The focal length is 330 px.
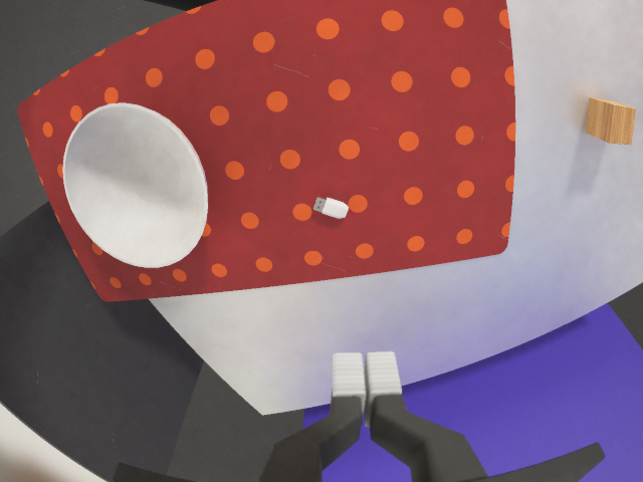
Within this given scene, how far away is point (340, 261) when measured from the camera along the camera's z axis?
35.8cm

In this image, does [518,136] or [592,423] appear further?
[592,423]

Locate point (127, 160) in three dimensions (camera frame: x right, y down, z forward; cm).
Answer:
(-20.5, -8.5, 29.8)

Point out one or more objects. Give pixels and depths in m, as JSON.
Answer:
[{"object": "plug", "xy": [331, 207], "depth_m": 0.315}, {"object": "bowl", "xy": [136, 185], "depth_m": 0.313}, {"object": "block", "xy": [610, 122], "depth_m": 0.222}]

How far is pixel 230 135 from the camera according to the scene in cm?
29.0

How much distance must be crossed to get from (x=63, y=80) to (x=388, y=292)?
45.3 centimetres

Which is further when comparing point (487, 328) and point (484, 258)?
point (487, 328)

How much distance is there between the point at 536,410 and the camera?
1.539 feet

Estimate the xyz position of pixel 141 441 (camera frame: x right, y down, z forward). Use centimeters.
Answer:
(-34.9, 38.8, 48.6)

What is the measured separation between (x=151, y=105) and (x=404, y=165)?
254mm

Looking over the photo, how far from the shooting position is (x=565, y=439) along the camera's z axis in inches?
15.39

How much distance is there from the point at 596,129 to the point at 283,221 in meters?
0.35

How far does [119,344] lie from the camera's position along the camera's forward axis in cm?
54.5

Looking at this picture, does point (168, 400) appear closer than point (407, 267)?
No

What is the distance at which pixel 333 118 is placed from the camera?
0.920 ft

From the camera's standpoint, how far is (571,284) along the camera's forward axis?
371 millimetres

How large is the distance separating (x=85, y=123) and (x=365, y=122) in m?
0.26

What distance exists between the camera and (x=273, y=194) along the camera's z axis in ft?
1.05
